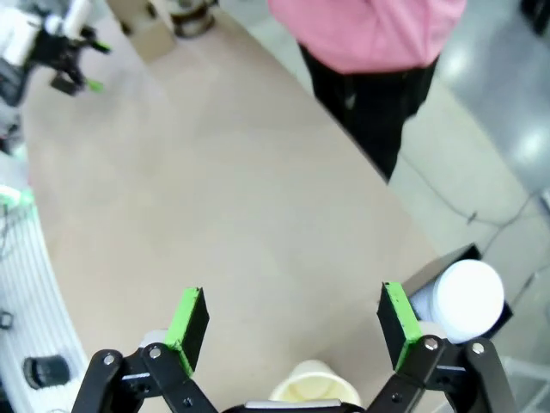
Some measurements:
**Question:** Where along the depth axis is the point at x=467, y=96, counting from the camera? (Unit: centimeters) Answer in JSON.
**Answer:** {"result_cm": 151.2}

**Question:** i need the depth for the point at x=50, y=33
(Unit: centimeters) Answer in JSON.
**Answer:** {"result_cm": 34.4}

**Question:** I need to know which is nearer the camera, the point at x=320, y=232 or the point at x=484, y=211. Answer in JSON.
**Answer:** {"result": "point at x=320, y=232"}

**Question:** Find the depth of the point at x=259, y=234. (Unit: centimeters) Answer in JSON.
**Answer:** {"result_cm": 48.4}

